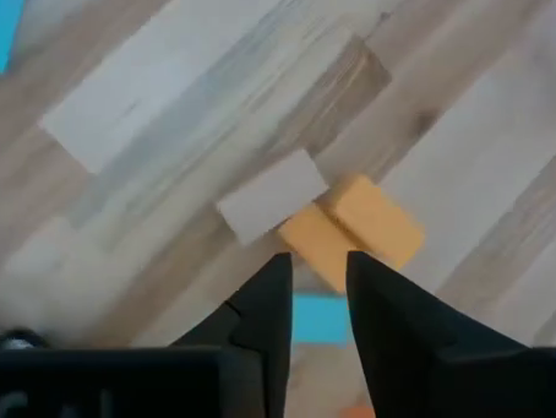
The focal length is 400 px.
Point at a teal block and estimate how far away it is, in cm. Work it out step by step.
Position in the image: (317, 318)
Edges: (321, 344), (324, 296)
Apparent size = sqrt((324 - 321)**2 + (344 - 296)**2) = 48 px
True size ~ 3.1 cm
Distance = focal length * true size / apparent size = 400 * 3.1 / 48 = 25.8 cm
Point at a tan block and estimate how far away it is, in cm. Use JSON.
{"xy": [270, 194], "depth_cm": 23.4}
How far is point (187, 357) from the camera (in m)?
0.036
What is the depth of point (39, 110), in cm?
23.0
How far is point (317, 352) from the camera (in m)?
0.274
